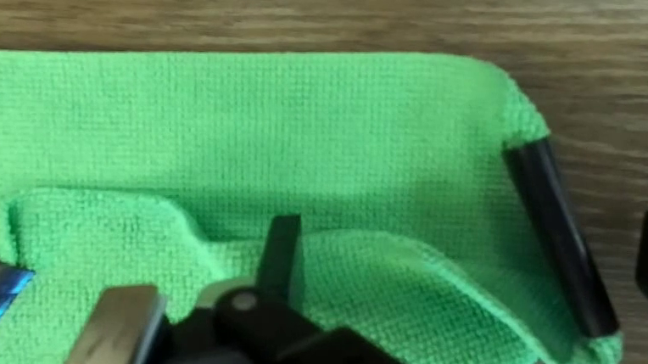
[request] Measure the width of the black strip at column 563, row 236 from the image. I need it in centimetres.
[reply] 1.1 centimeters.
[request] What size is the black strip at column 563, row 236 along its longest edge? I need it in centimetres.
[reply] 5.4 centimeters.
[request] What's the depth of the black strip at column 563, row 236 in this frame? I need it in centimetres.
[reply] 16.1 centimeters.
